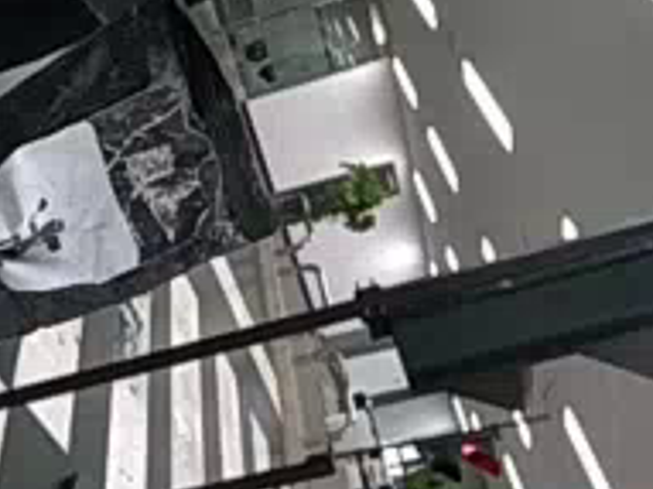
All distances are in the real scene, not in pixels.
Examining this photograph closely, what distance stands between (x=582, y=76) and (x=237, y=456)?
3286 millimetres

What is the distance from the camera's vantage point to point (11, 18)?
5.920 feet

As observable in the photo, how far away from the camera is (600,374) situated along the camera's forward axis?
590.3 cm

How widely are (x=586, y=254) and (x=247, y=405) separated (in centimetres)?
451.6

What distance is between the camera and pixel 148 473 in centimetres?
326.8

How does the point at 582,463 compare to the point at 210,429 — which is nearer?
the point at 210,429

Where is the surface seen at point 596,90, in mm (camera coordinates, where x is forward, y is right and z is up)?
(4409, 1485, 867)

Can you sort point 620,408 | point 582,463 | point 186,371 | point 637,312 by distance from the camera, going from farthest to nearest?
point 582,463
point 620,408
point 186,371
point 637,312

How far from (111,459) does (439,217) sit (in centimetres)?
498.1

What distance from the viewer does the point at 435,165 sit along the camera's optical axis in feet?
23.324

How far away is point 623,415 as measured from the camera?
560.3cm

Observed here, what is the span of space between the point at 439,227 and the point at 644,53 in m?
3.734

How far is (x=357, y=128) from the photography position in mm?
7139

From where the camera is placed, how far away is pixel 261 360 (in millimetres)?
7392

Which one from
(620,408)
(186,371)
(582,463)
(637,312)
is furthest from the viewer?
(582,463)

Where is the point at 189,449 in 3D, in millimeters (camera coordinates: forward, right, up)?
(3991, -752, -1117)

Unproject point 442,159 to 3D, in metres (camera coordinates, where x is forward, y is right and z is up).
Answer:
(7.071, 1.034, 0.793)

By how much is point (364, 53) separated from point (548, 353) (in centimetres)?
545.4

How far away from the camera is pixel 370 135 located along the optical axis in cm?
713.9

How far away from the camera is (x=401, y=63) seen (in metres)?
7.054

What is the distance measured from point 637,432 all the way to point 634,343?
3827 millimetres

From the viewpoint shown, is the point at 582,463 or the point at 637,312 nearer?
the point at 637,312

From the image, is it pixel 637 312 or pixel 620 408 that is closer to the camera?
pixel 637 312
